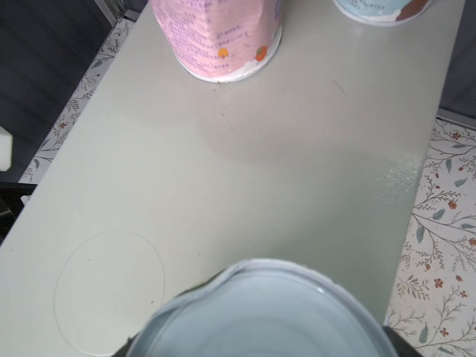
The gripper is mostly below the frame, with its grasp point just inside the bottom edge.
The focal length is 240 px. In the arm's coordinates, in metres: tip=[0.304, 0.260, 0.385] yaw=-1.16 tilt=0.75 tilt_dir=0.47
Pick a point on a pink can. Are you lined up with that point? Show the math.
Pink can: pixel (222, 35)
Where the gripper would land, going straight down: (268, 327)
Error right in the image ≈ -0.022 m
Error up in the image ≈ 0.138 m
Image right, in the arm's axes = (cos(yaw), sin(yaw)) = (cos(-1.16), sin(-1.16)) = (0.399, -0.917)
Image up, in the arm's axes = (-sin(yaw), cos(yaw)) = (0.917, 0.399)
Move = error right × image right + error up × image up = -0.022 × (0.399, -0.917) + 0.138 × (0.917, 0.399) = (0.118, 0.075) m
New position = tip + move = (0.304, 0.260) + (0.118, 0.075) = (0.422, 0.335) m
Distance to move = √(0.118² + 0.075²) = 0.140 m
Lined up (within 0.02 m)? 0.140 ≥ 0.02, so no
